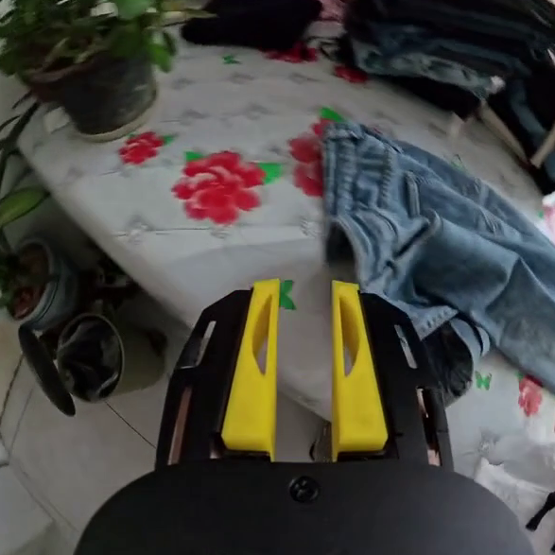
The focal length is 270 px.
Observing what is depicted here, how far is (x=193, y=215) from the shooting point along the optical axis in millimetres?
467

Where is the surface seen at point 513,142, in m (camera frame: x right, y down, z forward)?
(0.753, -0.459, 0.568)

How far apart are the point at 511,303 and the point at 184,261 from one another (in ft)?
2.00

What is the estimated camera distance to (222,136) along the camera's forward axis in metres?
0.53

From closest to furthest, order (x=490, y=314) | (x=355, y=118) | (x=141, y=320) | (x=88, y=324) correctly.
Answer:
(x=490, y=314)
(x=355, y=118)
(x=88, y=324)
(x=141, y=320)

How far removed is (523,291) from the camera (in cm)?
35.7

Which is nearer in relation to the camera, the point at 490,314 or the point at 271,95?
the point at 490,314

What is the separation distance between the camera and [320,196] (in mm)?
490

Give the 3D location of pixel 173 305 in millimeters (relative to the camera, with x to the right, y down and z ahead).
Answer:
(-186, 49, 454)

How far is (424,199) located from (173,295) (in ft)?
1.70

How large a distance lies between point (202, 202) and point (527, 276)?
626 millimetres

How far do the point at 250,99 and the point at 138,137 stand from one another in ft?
0.92

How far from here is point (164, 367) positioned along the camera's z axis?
4.801ft

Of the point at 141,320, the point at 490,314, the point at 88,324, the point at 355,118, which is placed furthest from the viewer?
the point at 141,320

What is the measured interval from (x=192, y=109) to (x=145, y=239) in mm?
353

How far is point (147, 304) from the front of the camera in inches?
61.25

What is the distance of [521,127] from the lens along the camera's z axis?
20.09 inches

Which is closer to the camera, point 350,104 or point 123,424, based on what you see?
point 350,104

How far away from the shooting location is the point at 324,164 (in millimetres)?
486

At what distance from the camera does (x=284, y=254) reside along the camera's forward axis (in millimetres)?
452

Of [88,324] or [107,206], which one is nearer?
[107,206]

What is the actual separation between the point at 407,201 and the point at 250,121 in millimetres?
391

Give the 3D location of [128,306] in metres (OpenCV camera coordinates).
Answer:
(-0.956, 0.178, 1.546)
